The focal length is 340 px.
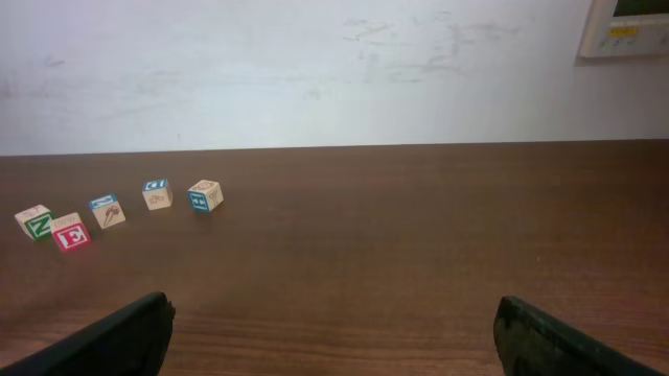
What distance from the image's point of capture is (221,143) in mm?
650

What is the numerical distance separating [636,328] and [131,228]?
1.751ft

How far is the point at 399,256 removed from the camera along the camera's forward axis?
36.0 cm

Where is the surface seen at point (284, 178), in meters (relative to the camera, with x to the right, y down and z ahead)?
(-0.073, -0.014, 0.533)

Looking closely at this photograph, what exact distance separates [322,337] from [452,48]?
472mm

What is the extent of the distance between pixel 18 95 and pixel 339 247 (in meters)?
0.681

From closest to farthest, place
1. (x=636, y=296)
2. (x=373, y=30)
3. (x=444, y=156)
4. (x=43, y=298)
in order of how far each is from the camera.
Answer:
1. (x=636, y=296)
2. (x=43, y=298)
3. (x=373, y=30)
4. (x=444, y=156)

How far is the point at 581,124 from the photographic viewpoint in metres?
0.580

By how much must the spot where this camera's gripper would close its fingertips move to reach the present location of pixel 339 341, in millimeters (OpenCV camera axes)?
(7, 91, 182)

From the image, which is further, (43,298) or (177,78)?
(177,78)

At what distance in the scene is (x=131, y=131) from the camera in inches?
25.52

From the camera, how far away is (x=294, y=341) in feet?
0.915

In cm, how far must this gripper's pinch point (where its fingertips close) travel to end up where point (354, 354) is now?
19.7

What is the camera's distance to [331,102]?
0.594 metres

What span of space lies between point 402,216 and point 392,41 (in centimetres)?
29.1

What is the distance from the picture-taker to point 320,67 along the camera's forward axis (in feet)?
1.854

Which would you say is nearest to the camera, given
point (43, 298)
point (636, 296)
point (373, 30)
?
point (636, 296)

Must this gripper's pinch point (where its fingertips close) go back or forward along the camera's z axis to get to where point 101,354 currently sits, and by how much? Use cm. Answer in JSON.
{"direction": "back", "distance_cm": 2.8}

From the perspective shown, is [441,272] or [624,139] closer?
[441,272]

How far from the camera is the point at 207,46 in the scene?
56.1cm

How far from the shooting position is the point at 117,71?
1.941 ft

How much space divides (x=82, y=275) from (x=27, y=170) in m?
0.408

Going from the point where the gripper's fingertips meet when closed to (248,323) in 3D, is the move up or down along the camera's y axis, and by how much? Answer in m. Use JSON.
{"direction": "down", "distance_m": 0.085}

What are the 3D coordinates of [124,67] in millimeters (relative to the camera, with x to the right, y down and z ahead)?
(-361, -209, 588)

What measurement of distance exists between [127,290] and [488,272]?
36.2 centimetres

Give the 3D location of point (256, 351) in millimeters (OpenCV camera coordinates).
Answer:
(-60, 133, 272)

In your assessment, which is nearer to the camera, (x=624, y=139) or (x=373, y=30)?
(x=373, y=30)
